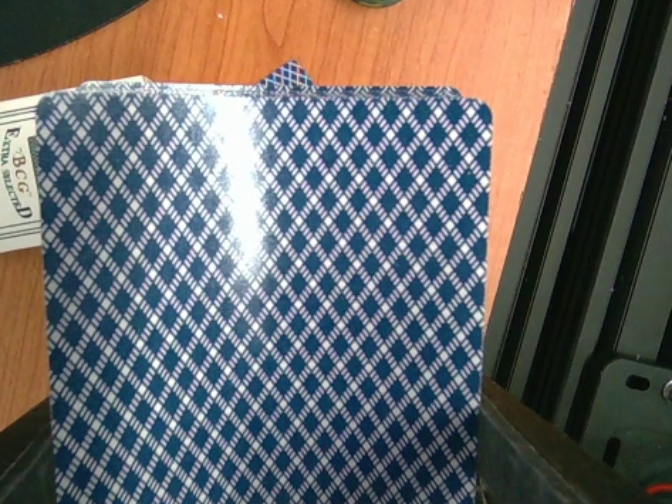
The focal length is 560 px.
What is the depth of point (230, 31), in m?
0.252
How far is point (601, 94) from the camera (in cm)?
26.5
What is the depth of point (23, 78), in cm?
25.5
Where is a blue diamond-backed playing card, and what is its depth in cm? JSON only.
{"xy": [264, 250], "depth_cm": 7.4}
